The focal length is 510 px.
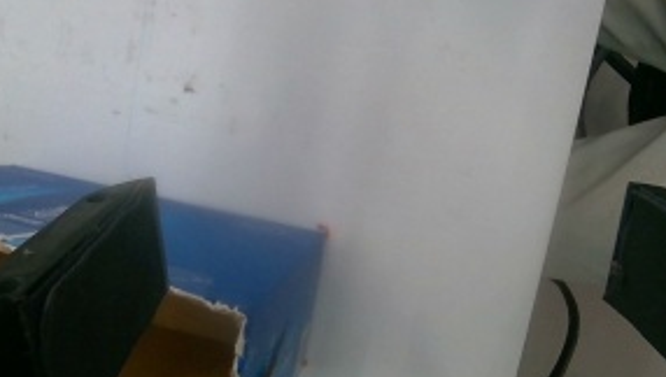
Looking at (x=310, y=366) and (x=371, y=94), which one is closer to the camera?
(x=371, y=94)

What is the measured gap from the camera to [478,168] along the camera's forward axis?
0.328 m

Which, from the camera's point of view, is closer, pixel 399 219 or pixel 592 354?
pixel 399 219

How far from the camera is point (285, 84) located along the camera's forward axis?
0.341 meters

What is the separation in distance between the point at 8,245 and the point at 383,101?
0.736 feet

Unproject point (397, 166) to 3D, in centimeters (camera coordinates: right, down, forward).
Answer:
(4.2, -1.5, 33.5)

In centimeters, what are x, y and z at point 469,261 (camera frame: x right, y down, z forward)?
(9.0, 4.9, 33.5)

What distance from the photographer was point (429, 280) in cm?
34.0

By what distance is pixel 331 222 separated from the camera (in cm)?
34.5

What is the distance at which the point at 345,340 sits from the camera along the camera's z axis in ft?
1.155

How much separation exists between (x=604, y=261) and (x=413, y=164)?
9.71 inches

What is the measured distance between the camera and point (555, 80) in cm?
31.7

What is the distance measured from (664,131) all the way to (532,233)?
0.799ft

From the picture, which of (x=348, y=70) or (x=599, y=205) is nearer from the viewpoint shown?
(x=348, y=70)

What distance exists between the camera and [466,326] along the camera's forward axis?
339mm

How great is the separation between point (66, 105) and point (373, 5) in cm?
23.1

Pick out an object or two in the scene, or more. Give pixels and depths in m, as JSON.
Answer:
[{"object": "box", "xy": [227, 264], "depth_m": 0.239}]

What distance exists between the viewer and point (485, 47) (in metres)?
0.321
